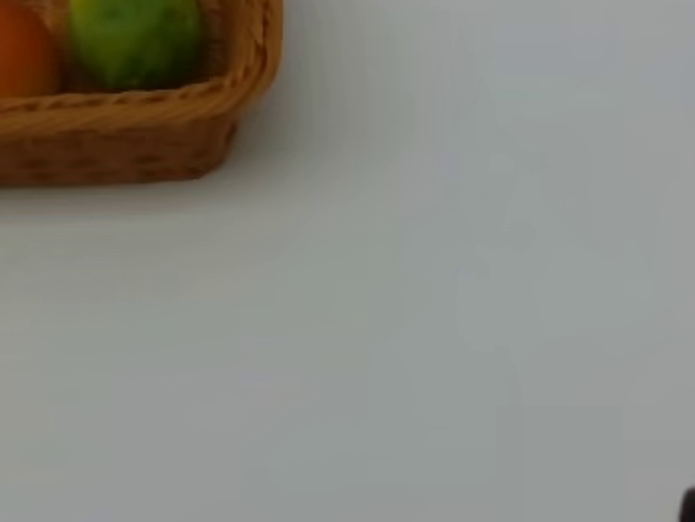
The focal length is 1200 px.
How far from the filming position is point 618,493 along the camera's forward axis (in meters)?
0.43

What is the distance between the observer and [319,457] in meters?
0.44

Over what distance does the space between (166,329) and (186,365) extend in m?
0.02

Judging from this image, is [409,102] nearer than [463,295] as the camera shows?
No

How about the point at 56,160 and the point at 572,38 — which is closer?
the point at 56,160

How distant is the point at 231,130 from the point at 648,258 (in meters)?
0.18

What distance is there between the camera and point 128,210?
53.2 centimetres

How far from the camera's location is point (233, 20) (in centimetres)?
56.6

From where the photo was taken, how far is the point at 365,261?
506 millimetres

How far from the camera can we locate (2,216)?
532mm

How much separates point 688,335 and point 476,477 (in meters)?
0.10

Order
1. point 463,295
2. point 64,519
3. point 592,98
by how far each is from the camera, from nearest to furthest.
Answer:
1. point 64,519
2. point 463,295
3. point 592,98

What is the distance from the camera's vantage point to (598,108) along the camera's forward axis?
1.859 feet

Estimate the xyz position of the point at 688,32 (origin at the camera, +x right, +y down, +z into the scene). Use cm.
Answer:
(16.3, -11.0, 60.2)

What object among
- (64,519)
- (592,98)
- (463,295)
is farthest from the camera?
(592,98)

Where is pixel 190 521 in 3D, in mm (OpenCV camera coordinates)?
(-56, 92, 423)

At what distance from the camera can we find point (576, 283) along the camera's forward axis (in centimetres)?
49.4

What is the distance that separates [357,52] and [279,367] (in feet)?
0.66

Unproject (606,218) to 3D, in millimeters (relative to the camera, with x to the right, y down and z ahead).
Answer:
(108, -18, 519)

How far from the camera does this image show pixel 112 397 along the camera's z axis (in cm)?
46.1

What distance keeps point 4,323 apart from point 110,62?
127 mm

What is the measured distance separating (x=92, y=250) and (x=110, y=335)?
0.166 feet

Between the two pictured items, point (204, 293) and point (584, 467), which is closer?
point (584, 467)
